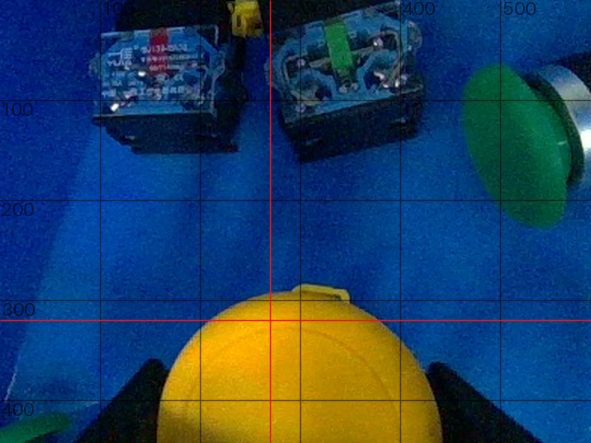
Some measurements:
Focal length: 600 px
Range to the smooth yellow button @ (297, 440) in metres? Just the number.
0.077
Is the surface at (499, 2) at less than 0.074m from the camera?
No
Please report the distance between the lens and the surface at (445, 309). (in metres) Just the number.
0.153
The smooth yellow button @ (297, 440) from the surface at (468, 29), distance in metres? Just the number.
0.132
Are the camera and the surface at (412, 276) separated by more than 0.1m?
Yes
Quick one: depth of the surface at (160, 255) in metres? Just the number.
0.166
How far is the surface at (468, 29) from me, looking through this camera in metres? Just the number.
0.171
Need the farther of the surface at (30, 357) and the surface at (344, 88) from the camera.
surface at (30, 357)
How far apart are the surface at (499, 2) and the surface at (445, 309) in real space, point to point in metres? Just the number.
0.085
